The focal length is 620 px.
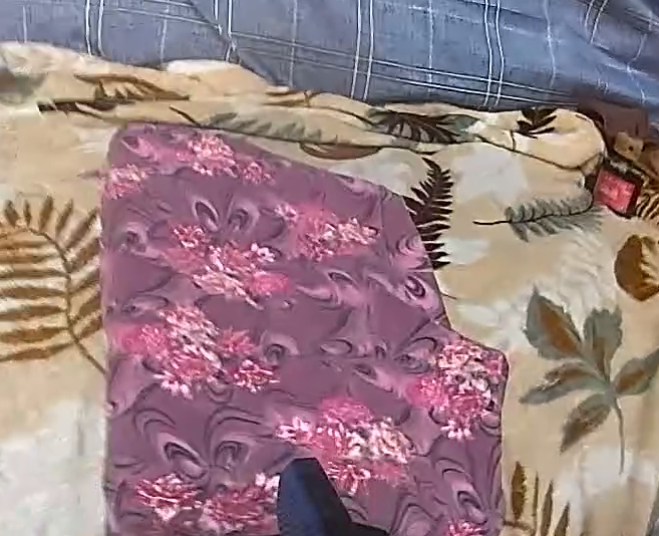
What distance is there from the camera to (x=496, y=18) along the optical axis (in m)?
0.650

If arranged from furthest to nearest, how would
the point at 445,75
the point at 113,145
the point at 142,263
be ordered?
the point at 445,75 > the point at 113,145 > the point at 142,263

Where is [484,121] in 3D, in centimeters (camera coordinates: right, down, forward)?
(18.3, -16.2, 67.5)

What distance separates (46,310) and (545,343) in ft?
1.156

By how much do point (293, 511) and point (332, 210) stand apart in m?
0.313

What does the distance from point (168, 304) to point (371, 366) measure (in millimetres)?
112

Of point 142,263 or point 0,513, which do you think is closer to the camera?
point 0,513

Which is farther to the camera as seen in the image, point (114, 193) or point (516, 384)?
point (516, 384)

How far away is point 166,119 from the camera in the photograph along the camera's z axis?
0.540 metres

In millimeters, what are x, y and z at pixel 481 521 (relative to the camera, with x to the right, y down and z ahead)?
(83, 120, 285)

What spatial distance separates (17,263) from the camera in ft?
1.210

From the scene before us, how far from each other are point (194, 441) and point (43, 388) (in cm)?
11.3

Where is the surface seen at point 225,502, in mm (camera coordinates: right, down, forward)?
(-40, 98, 245)

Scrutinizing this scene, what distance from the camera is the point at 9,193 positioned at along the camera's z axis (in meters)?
0.418

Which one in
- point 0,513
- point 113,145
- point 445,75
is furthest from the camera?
point 445,75

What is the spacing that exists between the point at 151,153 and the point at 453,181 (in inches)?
12.19

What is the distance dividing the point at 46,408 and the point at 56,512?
0.061 m

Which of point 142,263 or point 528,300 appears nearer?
point 142,263

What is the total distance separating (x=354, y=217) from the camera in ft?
1.356

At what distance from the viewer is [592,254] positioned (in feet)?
1.786

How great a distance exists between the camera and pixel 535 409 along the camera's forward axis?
0.403 m

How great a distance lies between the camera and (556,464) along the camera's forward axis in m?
0.380

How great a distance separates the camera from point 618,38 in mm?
689
